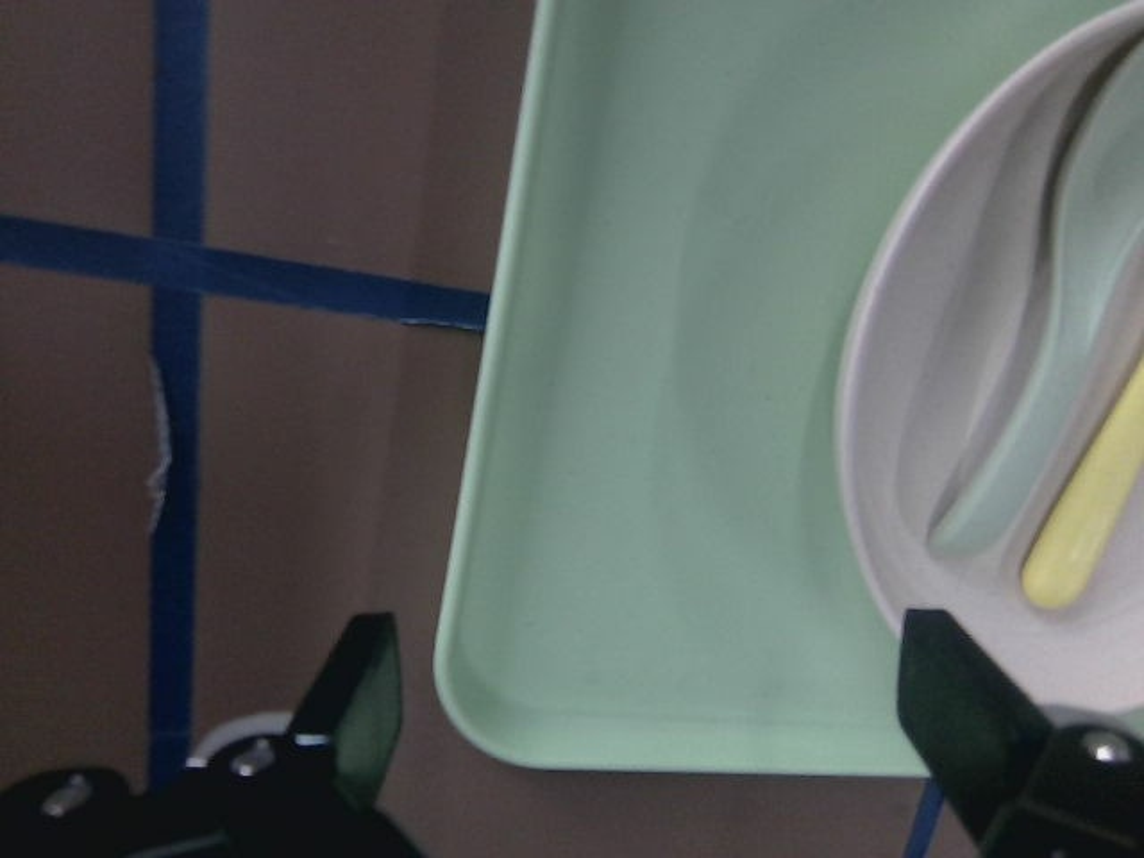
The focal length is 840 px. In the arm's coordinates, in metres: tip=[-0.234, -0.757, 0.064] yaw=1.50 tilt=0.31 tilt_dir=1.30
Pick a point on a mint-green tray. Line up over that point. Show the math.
Mint-green tray: at (656, 606)
Where the gripper would land: (567, 518)
Error right in the image ≈ 0.024 m
Error up in the image ≈ -0.029 m
Image right, in the arm's axes = (cos(yaw), sin(yaw)) = (cos(1.50), sin(1.50)) = (0.071, 0.997)
Image up, in the arm's axes = (-sin(yaw), cos(yaw)) = (-0.997, 0.071)
Move = error right · image right + error up · image up = 0.024 · (0.071, 0.997) + (-0.029) · (-0.997, 0.071) = (0.031, 0.022) m
Target = tip + move = (-0.234, -0.757) + (0.031, 0.022) = (-0.203, -0.735) m
Distance to move = √(0.031² + 0.022²) = 0.038 m
Lined up to begin with (within 0.02 m)? 0.038 ≥ 0.02, so no
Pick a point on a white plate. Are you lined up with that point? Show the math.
White plate: at (942, 338)
Where the gripper would land: (567, 518)
Error right in the image ≈ 0.102 m
Error up in the image ≈ 0.040 m
Image right, in the arm's axes = (cos(yaw), sin(yaw)) = (cos(1.50), sin(1.50)) = (0.071, 0.997)
Image up, in the arm's axes = (-sin(yaw), cos(yaw)) = (-0.997, 0.071)
Move = error right · image right + error up · image up = 0.102 · (0.071, 0.997) + 0.040 · (-0.997, 0.071) = (-0.033, 0.105) m
Target = tip + move = (-0.234, -0.757) + (-0.033, 0.105) = (-0.267, -0.652) m
Distance to move = √((-0.033)² + 0.105²) = 0.110 m
Lined up (within 0.02 m)? 0.110 ≥ 0.02, so no
